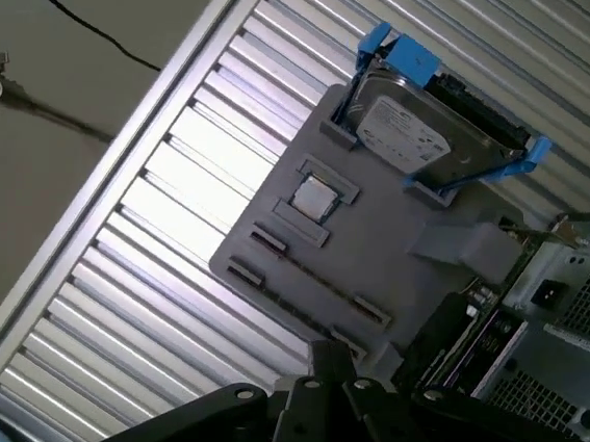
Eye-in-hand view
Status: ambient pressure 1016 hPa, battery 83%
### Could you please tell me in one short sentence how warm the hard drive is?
I can't tell the hard drive's temperature from a photo.

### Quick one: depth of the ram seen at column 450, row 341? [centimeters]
It's about 29.9 centimeters away.

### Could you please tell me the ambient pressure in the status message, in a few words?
1016 hPa

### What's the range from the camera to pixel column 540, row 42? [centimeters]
About 37.9 centimeters from the camera.

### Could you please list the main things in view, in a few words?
Hard drive, processor chip, memory sticks, tray, metal rollers, computer chassis, gripper

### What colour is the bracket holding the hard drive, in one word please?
Blue

